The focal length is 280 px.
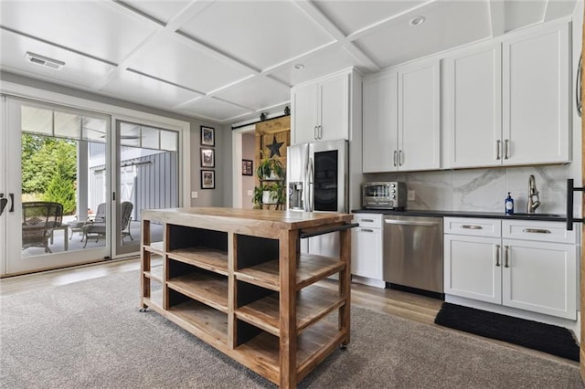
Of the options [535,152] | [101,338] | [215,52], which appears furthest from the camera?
[215,52]

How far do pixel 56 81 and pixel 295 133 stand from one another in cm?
331

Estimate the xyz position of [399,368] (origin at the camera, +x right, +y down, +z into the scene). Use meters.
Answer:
(0.66, 1.07, 1.70)

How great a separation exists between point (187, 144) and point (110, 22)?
3025 millimetres

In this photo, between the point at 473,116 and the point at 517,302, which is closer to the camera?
the point at 517,302

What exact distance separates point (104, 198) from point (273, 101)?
3.12m

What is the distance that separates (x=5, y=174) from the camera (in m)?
3.48

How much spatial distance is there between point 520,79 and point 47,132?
5.65m

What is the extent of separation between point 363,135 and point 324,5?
65.0 inches

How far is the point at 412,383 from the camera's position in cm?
156

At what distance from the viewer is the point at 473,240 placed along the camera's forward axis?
8.45 feet

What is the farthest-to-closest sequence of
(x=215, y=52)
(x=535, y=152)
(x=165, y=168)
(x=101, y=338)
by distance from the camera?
(x=165, y=168) > (x=215, y=52) > (x=535, y=152) > (x=101, y=338)

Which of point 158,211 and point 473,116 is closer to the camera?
point 158,211

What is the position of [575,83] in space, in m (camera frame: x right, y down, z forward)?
(2.31, -0.91, 2.27)

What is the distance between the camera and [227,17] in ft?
7.92

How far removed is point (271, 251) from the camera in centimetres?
192

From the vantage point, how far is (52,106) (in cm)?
385

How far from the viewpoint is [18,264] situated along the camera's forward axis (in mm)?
3609

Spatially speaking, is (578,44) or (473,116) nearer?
(578,44)

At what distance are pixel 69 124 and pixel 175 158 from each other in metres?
1.67

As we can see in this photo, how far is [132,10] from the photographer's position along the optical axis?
2.31 meters

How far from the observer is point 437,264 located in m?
2.78

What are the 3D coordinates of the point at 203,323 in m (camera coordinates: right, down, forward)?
(-0.63, 0.92, 1.97)
